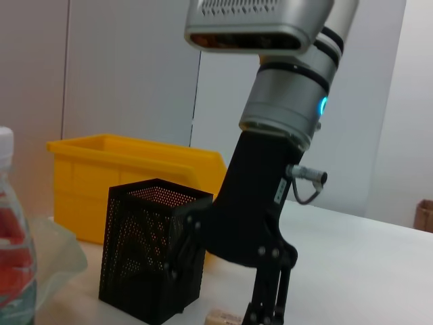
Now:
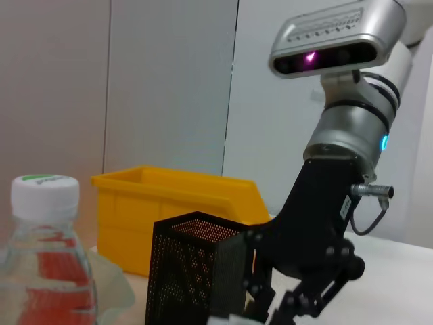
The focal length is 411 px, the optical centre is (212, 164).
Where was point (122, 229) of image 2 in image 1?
[80, 197]
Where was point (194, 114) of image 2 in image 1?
[161, 84]
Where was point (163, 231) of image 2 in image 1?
[118, 196]
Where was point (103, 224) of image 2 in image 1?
[60, 191]
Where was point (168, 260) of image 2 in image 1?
[123, 225]
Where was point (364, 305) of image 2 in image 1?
[320, 274]
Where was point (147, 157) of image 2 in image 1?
[110, 126]
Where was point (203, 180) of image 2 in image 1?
[167, 150]
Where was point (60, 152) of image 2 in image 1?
[13, 115]
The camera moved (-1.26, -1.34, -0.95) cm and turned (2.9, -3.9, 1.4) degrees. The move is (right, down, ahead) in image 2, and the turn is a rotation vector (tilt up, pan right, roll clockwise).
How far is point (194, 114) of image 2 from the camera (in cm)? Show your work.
Match in image 1: (161, 84)
Lens distortion: small
Corrected for the turn = (161, 84) rotated by (-2.9, 3.9, -1.4) degrees = (188, 107)
Shift in y = 107 - 114 = -7 px, too small to triangulate
Depth ≈ 83.4 cm
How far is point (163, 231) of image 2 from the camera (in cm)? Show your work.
Match in image 1: (118, 196)
Lens distortion: small
Corrected for the turn = (118, 196) rotated by (-2.9, 3.9, -1.4) degrees = (148, 218)
Shift in x = 148 - 163 = -15 px
Pixels from centre = 148 - 212 = -64 px
Depth = (focal length × move right - pixels from centre × move ahead) / shift = (411 × (-1.26) - (-64) × (-0.95)) / (-15) = (-517.86 - 60.8) / (-15) = -578.66 / (-15) = 38.6 cm
